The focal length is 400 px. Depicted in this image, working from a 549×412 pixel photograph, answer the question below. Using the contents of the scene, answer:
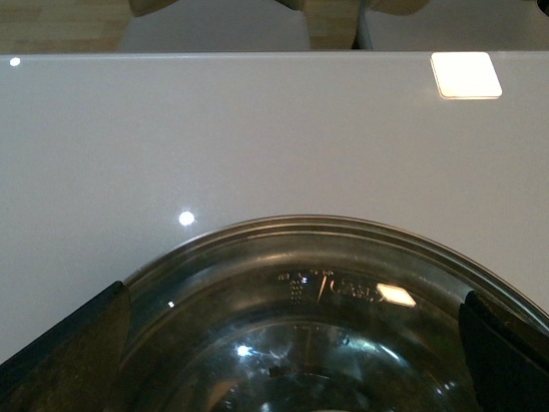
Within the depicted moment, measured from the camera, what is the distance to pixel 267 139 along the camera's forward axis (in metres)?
0.413

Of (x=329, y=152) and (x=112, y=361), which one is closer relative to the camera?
(x=112, y=361)

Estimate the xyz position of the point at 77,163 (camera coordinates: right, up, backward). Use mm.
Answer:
(-201, 43, -398)

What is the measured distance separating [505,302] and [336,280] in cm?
7.5

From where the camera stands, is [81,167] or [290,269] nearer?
[290,269]

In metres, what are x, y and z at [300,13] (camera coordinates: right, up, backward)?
(0.063, 0.480, -1.008)

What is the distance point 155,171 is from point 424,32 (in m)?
0.834

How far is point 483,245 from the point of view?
13.99 inches

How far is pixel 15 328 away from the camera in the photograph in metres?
0.310

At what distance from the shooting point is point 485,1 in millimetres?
1018

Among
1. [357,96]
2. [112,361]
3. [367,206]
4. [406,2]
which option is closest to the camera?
[112,361]

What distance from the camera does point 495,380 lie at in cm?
8.7

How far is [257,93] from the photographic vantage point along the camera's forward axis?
0.447 metres

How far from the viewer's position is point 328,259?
19.3cm

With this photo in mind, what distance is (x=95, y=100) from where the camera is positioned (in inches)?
17.46

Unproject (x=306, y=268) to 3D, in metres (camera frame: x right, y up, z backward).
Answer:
(0.015, -0.030, -0.196)

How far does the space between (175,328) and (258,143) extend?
25.6 centimetres

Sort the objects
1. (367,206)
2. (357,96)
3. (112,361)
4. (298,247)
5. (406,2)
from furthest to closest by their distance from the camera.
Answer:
(406,2)
(357,96)
(367,206)
(298,247)
(112,361)

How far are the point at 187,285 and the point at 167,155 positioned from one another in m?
0.246

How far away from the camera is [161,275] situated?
0.179 m

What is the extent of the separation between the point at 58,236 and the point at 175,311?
0.756 feet

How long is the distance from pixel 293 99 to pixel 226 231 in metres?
0.284

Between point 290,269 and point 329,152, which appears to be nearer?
point 290,269
